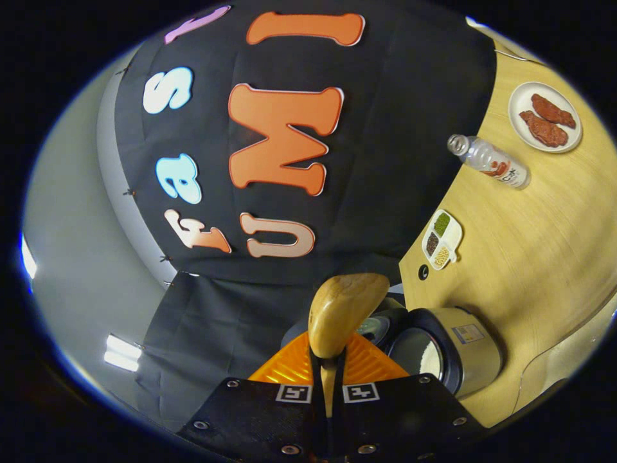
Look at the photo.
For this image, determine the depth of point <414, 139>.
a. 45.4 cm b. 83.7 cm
a. 45.4 cm
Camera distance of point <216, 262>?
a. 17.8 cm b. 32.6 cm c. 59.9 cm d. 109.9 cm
d. 109.9 cm
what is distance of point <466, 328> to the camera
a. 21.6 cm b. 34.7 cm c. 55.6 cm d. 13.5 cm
a. 21.6 cm
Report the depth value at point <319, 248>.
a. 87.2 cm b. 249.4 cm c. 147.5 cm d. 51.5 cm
a. 87.2 cm
